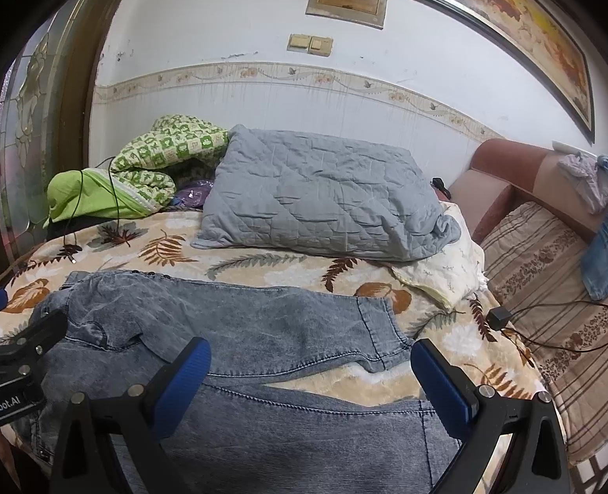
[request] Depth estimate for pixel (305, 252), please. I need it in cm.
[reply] 56.8 centimeters
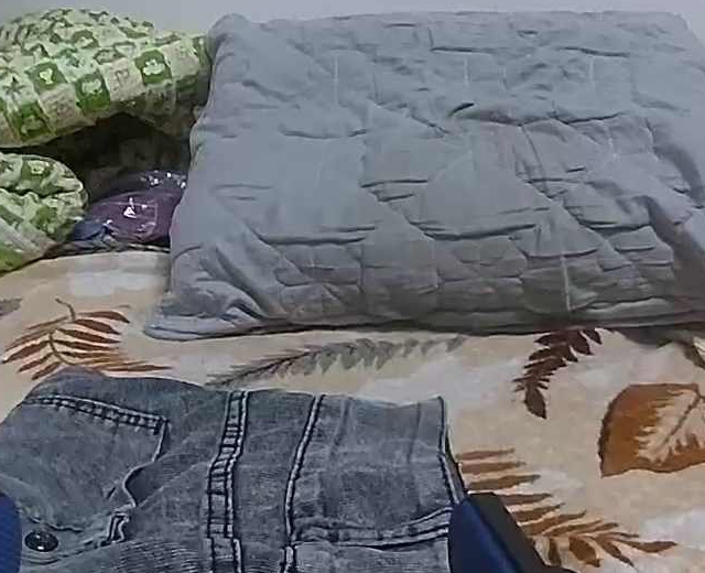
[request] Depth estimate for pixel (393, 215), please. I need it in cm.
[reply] 55.9 centimeters
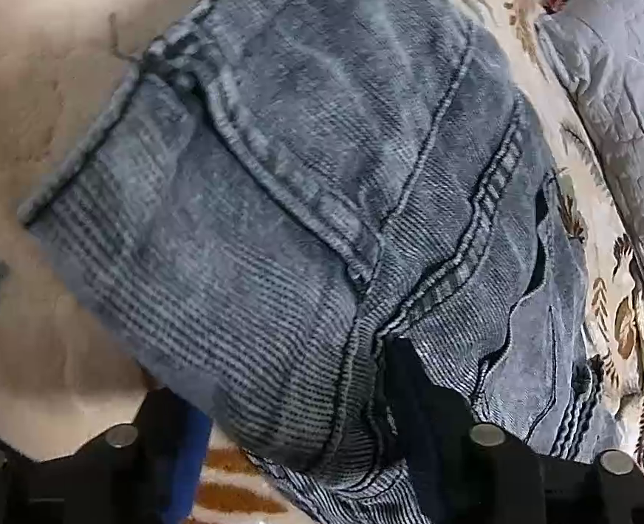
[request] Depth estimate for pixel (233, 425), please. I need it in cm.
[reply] 8.5 centimeters
